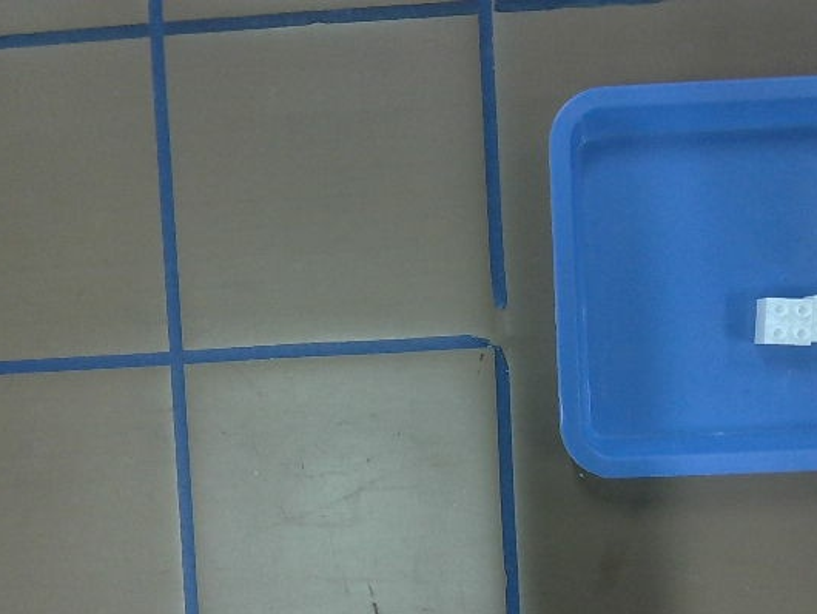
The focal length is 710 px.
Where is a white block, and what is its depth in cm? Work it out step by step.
Location: (783, 320)
Edge pixels: (756, 321), (811, 321)
Size in the image = 811 − 756 = 55 px
Physical size ≈ 3.7 cm
Depth = focal length × physical size / size in the image = 710 × 3.7 / 55 = 47.8 cm
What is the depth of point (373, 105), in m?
0.524
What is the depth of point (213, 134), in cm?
52.9
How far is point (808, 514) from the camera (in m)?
0.522
